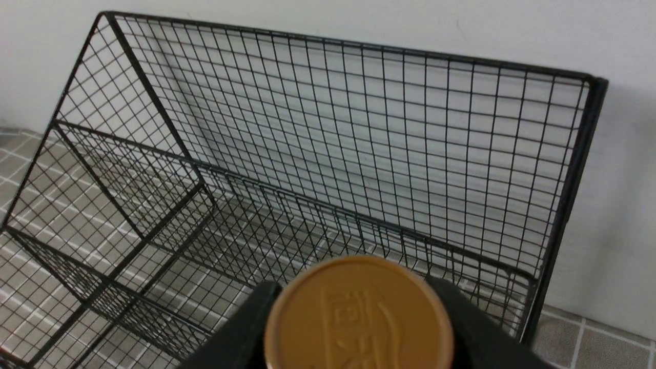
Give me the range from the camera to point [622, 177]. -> Approximately 27.5 centimetres.
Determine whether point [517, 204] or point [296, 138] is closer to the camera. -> Point [517, 204] is closest.
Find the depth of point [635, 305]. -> Close to 34.8 centimetres.
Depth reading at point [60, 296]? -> Somewhere near 51.0 centimetres.
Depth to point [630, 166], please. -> 26.7 centimetres.
